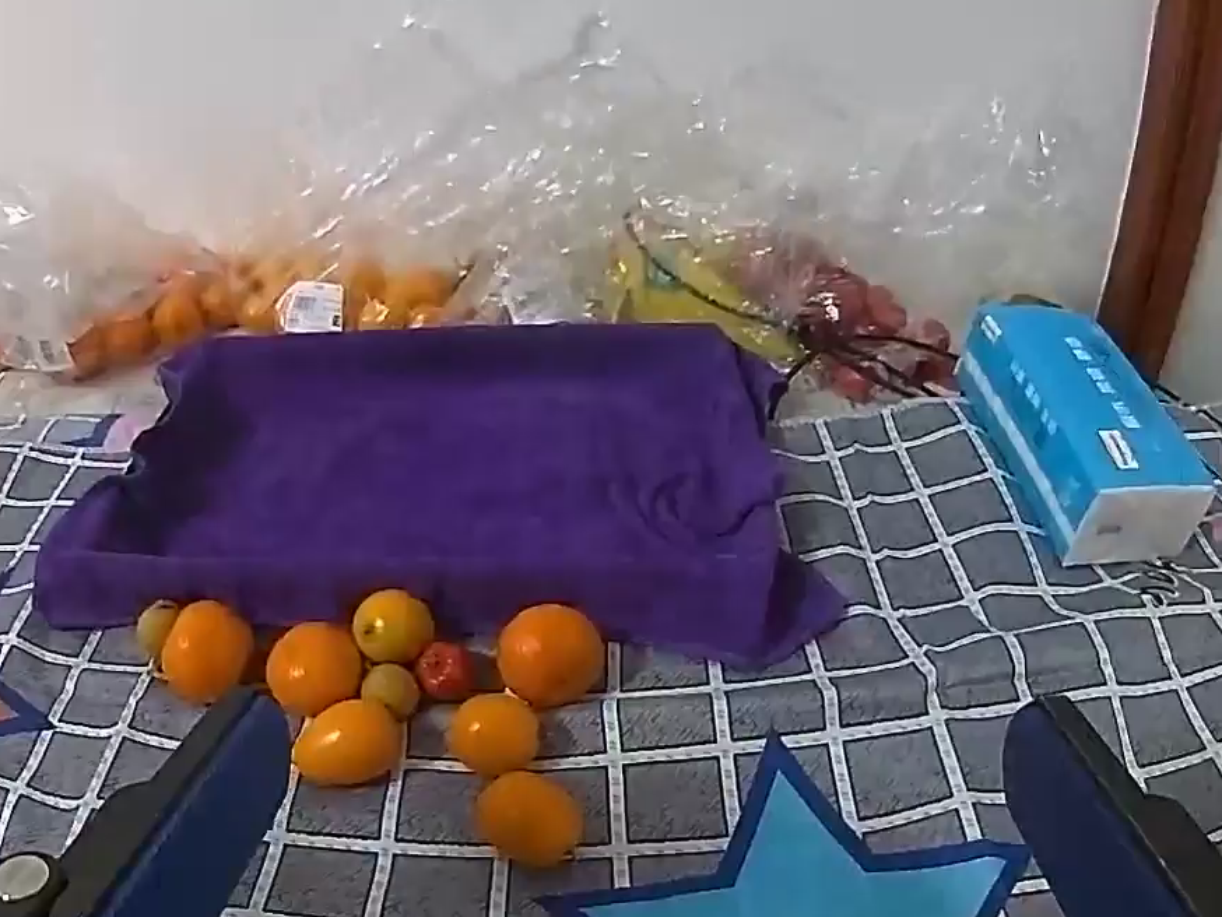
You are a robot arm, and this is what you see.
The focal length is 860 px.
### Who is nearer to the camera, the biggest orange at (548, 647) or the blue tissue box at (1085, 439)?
the biggest orange

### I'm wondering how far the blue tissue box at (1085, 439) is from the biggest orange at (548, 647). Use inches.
roughly 10.7 inches

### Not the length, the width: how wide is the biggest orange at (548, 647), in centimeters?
roughly 4.1 centimeters

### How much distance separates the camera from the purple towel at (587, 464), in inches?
roughly 18.0 inches

